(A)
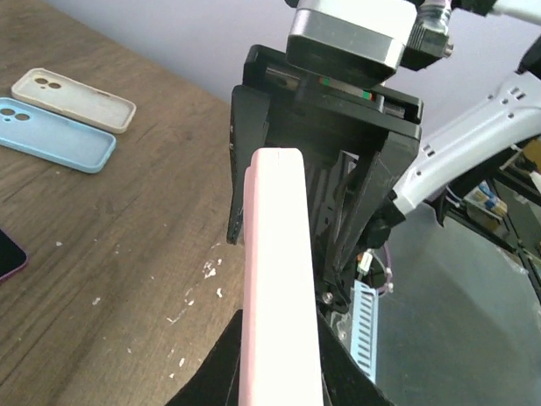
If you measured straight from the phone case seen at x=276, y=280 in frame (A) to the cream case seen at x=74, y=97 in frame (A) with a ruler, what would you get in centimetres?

56.4 cm

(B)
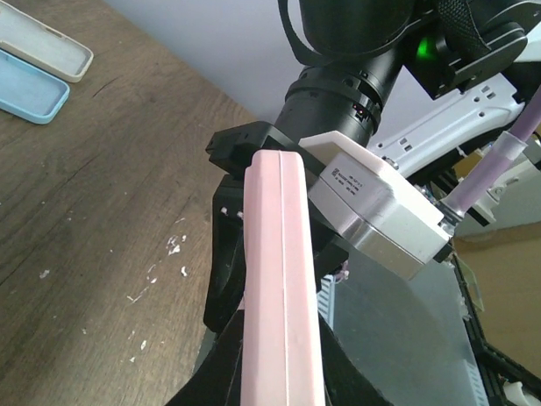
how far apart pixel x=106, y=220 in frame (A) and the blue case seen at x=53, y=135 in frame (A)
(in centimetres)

15.1 cm

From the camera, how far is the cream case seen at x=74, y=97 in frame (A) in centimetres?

51.7 cm

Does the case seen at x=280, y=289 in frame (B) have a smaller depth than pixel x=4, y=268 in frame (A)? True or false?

true

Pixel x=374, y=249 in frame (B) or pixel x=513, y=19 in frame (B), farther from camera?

pixel x=513, y=19 in frame (B)

